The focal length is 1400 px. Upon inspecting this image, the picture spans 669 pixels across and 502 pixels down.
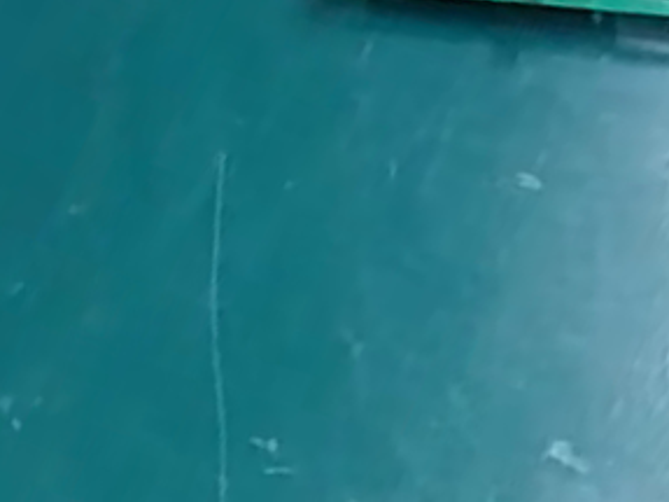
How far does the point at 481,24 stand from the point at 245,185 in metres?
0.062

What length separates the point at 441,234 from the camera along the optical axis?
0.838 feet

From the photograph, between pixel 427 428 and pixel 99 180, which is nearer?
pixel 427 428

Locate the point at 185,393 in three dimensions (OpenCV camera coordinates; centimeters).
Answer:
(-2.4, 2.3, 23.0)

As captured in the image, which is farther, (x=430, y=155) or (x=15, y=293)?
(x=430, y=155)

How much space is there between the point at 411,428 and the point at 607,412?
33 millimetres

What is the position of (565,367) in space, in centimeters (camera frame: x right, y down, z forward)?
(3.9, 2.0, 24.2)

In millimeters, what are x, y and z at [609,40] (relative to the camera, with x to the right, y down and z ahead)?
(55, -42, 285)

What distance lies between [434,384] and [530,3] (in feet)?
0.286

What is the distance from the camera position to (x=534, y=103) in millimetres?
274

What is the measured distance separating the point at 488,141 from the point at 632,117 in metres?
0.031

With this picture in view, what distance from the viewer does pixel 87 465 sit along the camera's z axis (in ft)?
0.732

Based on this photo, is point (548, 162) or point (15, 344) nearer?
point (15, 344)

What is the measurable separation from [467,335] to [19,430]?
0.254 feet

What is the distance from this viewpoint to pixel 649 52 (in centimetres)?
28.6

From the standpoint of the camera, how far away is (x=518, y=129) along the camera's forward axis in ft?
0.886

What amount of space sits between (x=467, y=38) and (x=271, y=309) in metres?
0.075

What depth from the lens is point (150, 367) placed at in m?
0.233

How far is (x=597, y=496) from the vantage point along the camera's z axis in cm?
22.8

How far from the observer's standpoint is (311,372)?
236 millimetres

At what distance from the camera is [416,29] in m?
0.281
